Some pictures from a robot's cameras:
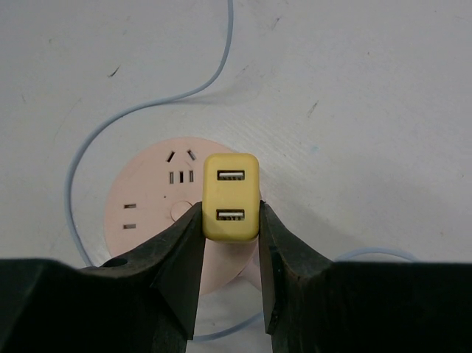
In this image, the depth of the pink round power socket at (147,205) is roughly 0.180 meters.
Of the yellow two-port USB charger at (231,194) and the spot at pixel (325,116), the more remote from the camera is the spot at pixel (325,116).
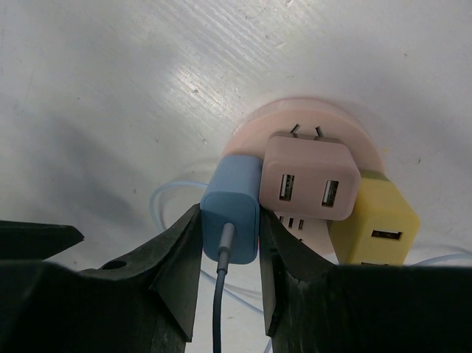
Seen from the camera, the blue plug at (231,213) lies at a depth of 0.132 meters.
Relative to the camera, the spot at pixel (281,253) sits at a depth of 0.084 meters.
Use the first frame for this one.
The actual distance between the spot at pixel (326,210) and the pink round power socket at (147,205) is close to 0.121 meters.
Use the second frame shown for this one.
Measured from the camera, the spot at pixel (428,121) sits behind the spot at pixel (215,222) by 0.033 meters.
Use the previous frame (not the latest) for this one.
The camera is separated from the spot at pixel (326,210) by 0.203 meters.
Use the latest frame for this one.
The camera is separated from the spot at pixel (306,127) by 0.154 meters.
